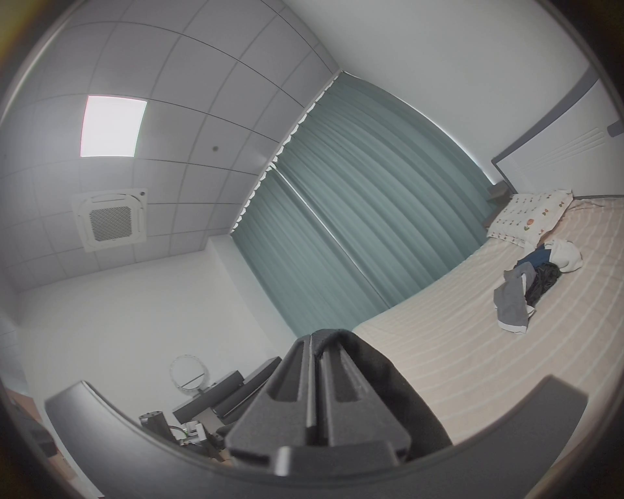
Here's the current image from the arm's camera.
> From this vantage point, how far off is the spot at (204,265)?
2791mm.
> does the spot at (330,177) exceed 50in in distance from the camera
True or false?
True.
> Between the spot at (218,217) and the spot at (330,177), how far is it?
1979mm.
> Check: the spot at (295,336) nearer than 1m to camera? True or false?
False.
